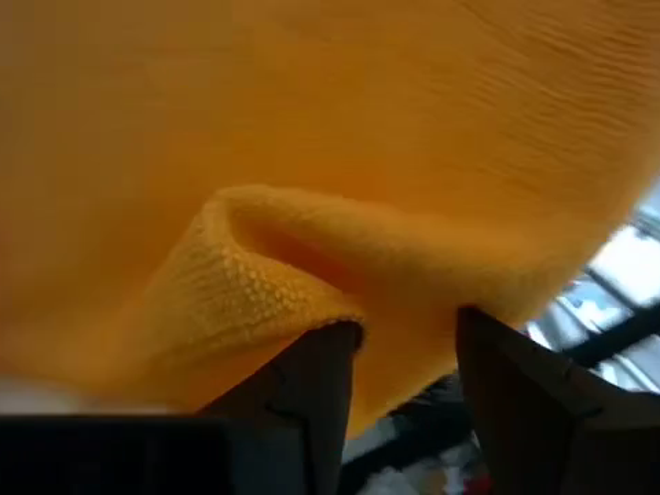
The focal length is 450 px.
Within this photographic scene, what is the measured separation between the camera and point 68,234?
161mm

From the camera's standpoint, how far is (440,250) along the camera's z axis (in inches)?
3.92

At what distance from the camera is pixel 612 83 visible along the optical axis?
0.342 ft

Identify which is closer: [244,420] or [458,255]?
[244,420]

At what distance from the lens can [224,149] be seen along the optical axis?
147mm

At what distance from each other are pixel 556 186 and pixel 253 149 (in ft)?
0.298

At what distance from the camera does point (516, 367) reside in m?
0.070

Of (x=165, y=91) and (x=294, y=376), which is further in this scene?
(x=165, y=91)

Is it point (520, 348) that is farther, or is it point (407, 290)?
point (407, 290)

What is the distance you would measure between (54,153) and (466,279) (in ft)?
0.468

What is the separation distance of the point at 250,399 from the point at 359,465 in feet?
1.795

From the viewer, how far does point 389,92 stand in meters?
0.130

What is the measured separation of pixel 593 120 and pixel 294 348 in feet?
0.303

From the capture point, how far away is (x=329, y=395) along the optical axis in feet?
0.251

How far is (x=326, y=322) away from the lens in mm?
93

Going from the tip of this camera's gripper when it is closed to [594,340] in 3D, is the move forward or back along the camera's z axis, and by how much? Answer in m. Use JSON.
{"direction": "forward", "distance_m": 0.398}

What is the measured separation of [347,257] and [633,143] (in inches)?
3.05

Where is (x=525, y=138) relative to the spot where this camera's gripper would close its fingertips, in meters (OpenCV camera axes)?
(0.032, -0.049, 0.005)

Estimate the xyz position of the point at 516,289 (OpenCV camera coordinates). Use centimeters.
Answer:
(4.3, 1.0, 9.9)

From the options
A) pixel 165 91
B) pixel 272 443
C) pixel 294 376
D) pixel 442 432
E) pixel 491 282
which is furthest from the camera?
pixel 442 432

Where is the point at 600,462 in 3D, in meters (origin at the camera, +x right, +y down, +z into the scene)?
(0.032, 0.025, 0.049)

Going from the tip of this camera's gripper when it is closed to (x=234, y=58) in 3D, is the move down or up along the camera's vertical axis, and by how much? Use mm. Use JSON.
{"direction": "up", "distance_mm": 79}

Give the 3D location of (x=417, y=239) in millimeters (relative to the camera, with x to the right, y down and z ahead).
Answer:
(20, -2, 100)

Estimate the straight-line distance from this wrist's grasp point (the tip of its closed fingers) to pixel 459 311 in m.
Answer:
0.015

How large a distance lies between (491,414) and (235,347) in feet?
0.181

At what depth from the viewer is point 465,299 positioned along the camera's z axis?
0.102 meters

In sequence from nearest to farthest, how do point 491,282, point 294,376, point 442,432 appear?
1. point 294,376
2. point 491,282
3. point 442,432
